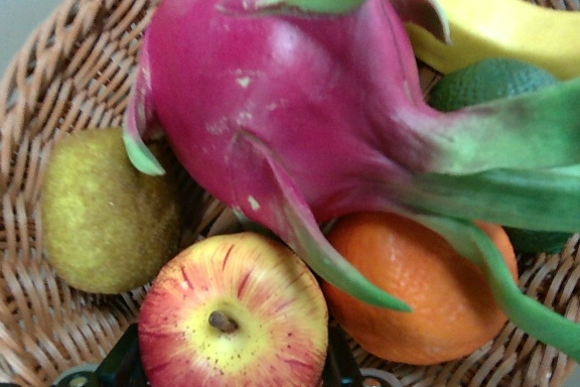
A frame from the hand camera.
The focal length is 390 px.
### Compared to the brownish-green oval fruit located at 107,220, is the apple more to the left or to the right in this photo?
right

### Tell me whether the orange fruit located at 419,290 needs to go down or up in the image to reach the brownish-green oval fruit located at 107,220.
up

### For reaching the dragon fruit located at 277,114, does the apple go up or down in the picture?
up

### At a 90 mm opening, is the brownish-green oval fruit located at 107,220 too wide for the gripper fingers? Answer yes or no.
no

